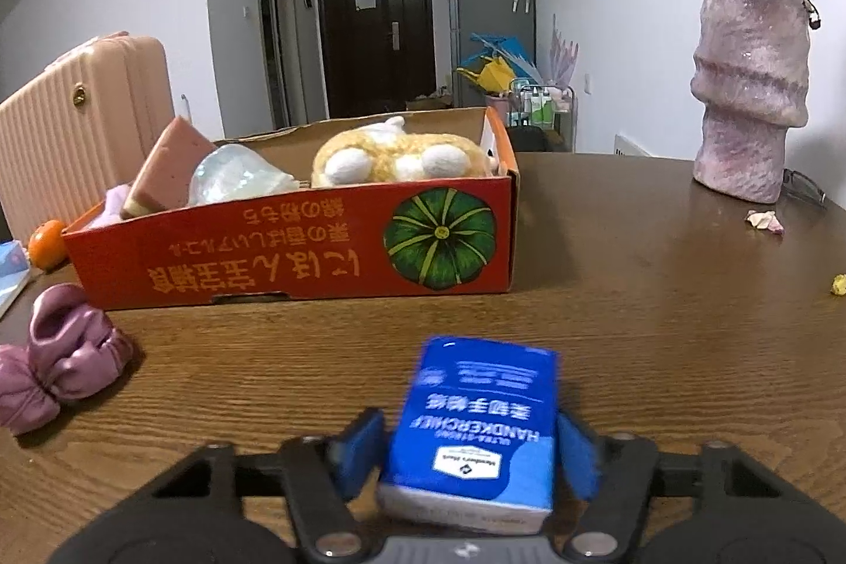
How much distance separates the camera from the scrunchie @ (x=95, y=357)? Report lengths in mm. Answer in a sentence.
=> The distance between the lens and the scrunchie @ (x=95, y=357) is 175 millimeters.
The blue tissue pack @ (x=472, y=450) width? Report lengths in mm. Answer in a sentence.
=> The blue tissue pack @ (x=472, y=450) has a width of 48 millimeters.
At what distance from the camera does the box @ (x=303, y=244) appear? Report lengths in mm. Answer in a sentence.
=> Relative to the camera, the box @ (x=303, y=244) sits at a depth of 224 millimeters.
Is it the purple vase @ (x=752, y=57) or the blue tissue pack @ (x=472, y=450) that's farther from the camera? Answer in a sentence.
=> Between the purple vase @ (x=752, y=57) and the blue tissue pack @ (x=472, y=450), the greater distance from the camera belongs to the purple vase.
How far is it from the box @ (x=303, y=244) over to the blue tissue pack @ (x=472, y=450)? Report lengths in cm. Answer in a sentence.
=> The estimated distance from the blue tissue pack @ (x=472, y=450) to the box @ (x=303, y=244) is 15.9 centimeters.
